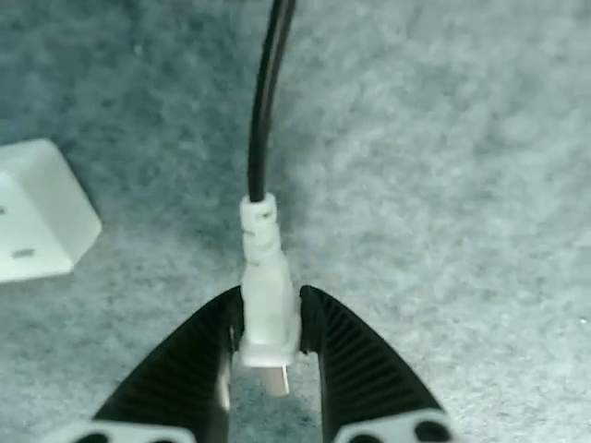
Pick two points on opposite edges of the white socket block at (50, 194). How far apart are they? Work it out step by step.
Physical size ≈ 3.2 cm
Opposite edges: (50, 142), (50, 275)
Size in the image = 275 - 142 = 133 px
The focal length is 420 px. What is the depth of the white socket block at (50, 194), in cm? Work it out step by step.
Distance from the camera = focal length * physical size / size in the image = 420 * 3.2 / 133 = 10.1 cm
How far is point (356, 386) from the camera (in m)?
0.089
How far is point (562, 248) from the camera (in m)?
0.125
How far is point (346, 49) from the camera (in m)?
0.091
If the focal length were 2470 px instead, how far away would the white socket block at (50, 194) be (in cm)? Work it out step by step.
Distance from the camera = focal length * physical size / size in the image = 2470 * 3.2 / 133 = 59.4 cm
